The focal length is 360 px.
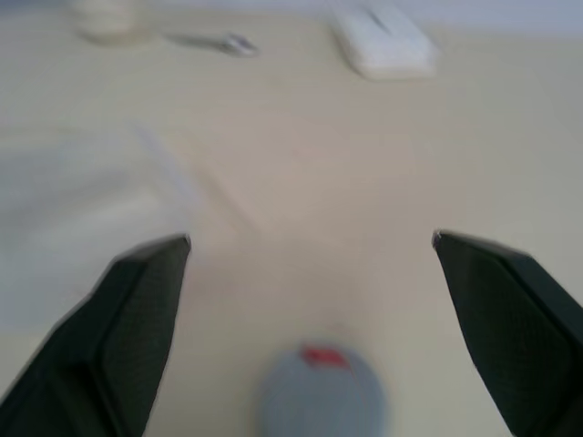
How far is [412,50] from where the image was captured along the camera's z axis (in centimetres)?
41.4

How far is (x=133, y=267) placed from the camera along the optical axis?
0.233 ft

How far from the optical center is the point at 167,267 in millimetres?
83

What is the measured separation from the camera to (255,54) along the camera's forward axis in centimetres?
46.1

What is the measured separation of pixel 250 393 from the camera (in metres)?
0.124

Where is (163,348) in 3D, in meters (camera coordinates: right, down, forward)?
(-0.028, 0.030, 0.080)

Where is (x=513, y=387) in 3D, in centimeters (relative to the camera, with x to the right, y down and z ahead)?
(4.5, 3.4, 6.9)

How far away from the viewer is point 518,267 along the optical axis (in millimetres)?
69

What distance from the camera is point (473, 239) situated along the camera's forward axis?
0.086 metres

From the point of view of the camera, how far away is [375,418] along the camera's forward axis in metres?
0.121

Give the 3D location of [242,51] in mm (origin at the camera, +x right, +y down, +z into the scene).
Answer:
(-58, -219, 469)

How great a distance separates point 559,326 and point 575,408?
0.013 metres

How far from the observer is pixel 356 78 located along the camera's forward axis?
38.8 centimetres
